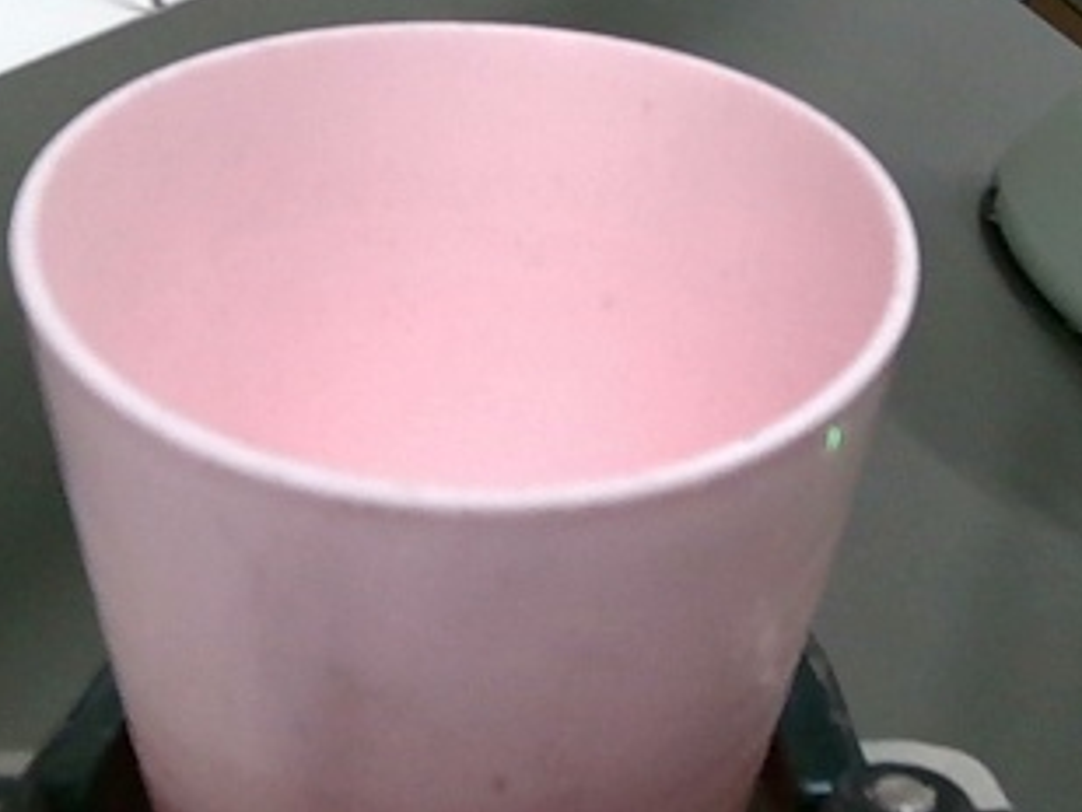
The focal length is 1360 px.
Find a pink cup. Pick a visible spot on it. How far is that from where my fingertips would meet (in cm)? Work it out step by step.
Where the fingertips would meet: at (472, 727), depth ≈ 16.4 cm
Pink cup: at (463, 348), depth ≈ 14.6 cm
Forward = object depth - fingertip depth = 14.6 - 16.4 = -1.8 cm
Right of the fingertips ≈ 0.0 cm
Down from the fingertips ≈ -4.8 cm
Distance = √(forward² + right² + down²) = √((-1.8)² + 0.0² + (-4.8)²) = 5.1 cm
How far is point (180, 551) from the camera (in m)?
0.09
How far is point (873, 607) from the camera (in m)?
0.67
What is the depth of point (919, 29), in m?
1.24
